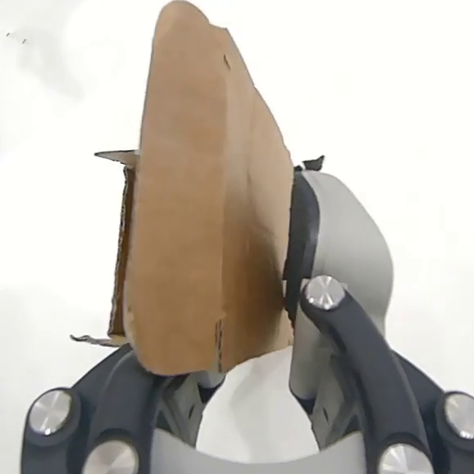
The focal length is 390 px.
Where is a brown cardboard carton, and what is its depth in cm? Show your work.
Pixel: (198, 294)
Endpoints: (190, 4), (204, 370)
Size in the image = sqrt((204 - 190)^2 + (370 - 4)^2) = 366 px
Actual size ≈ 7.6 cm
Depth = focal length * actual size / size in the image = 390 * 7.6 / 366 = 8.1 cm
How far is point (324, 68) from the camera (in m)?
0.273
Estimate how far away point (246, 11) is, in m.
0.297
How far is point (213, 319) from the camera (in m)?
0.076
